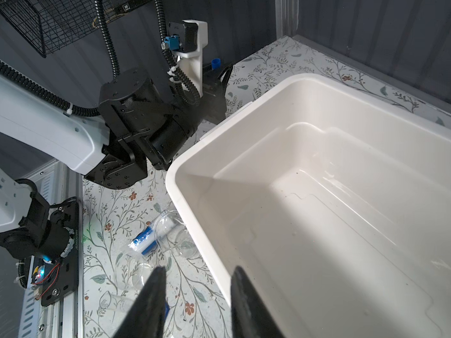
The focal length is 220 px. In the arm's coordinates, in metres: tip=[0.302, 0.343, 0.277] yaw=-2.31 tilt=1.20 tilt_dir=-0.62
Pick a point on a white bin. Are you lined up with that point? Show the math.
White bin: pixel (360, 207)
Going straight down, the gripper lands at: (253, 329)
Offset right in the image ~ 0.178 m
Offset up in the image ~ 0.125 m
Image right, in the arm's axes = (cos(yaw), sin(yaw)) = (cos(-2.31), sin(-2.31)) = (-0.674, -0.739)
Image up, in the arm's axes = (-sin(yaw), cos(yaw)) = (0.739, -0.674)
Move = offset right * image right + offset up * image up = 0.178 * (-0.674, -0.739) + 0.125 * (0.739, -0.674) = (-0.028, -0.216) m
Target = tip + move = (0.302, 0.343) + (-0.028, -0.216) = (0.274, 0.127) m
Length of the move = sqrt((-0.028)**2 + (-0.216)**2) = 0.218 m
Lined up (within 0.02 m)? 0.218 >= 0.02, so no
